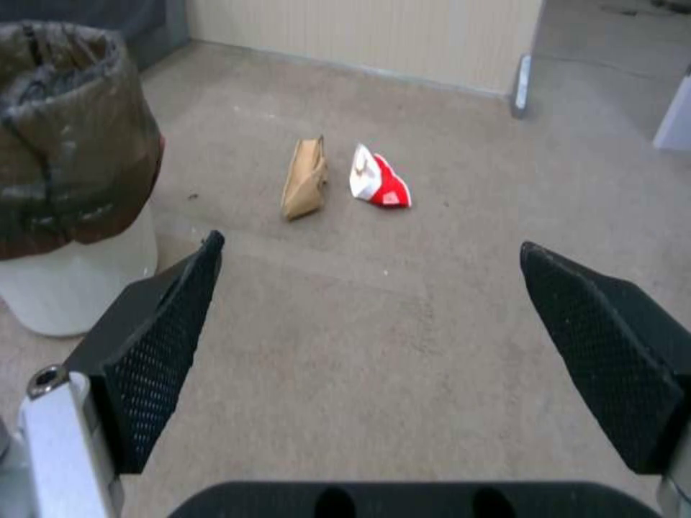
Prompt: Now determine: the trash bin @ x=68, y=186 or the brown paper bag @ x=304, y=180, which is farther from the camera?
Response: the brown paper bag

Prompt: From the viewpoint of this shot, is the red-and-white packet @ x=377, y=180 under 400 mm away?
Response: no

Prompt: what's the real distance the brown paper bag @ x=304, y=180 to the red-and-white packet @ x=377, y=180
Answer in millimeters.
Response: 152 mm

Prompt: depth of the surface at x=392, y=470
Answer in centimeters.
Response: 41 cm

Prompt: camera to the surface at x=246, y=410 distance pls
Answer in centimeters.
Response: 45 cm

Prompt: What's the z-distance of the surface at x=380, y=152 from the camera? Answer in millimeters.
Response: 905 mm

